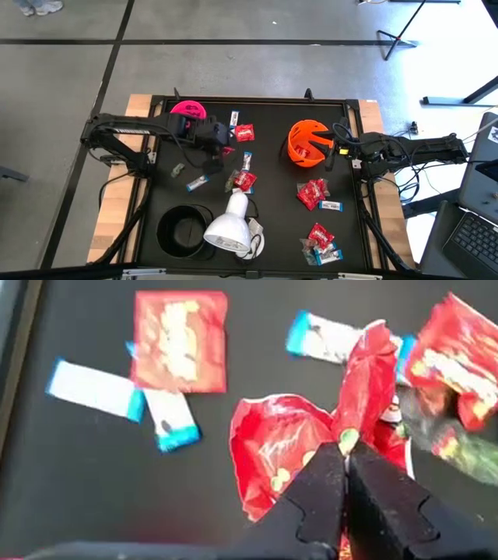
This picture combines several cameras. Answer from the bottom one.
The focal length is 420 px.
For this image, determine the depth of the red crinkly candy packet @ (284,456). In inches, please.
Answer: ~4.8 inches
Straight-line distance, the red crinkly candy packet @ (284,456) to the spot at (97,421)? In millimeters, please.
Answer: ~296 millimeters
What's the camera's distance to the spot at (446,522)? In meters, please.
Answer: ~0.063 meters
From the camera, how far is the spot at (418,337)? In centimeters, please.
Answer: ~30.7 centimeters
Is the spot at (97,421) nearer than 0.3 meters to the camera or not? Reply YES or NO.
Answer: NO
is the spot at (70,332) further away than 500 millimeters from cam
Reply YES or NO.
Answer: NO
